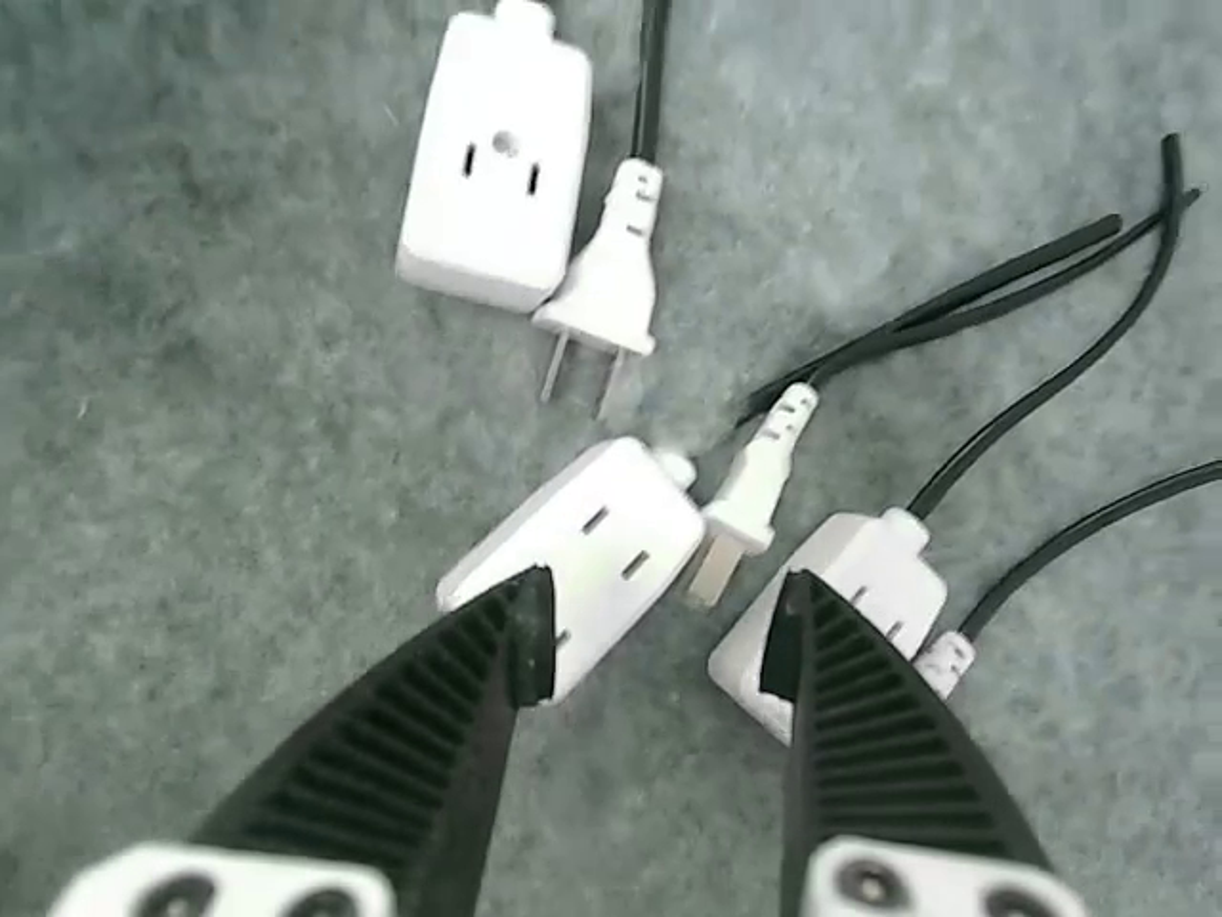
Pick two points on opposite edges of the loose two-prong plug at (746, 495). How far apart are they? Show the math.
Physical size ≈ 4.8 cm
Opposite edges: (711, 604), (779, 397)
Apparent size = √((779 - 711)² + (604 - 397)²) = 218 px
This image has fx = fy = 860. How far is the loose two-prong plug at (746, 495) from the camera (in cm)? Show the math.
Distance = focal length × physical size / apparent size = 860 × 4.8 / 218 = 18.9 cm
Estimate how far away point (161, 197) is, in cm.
15.9
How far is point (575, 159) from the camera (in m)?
0.16
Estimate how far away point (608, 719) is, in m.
0.18
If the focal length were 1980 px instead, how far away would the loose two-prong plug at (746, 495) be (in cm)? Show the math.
Distance = focal length × physical size / apparent size = 1980 × 4.8 / 218 = 43.6 cm
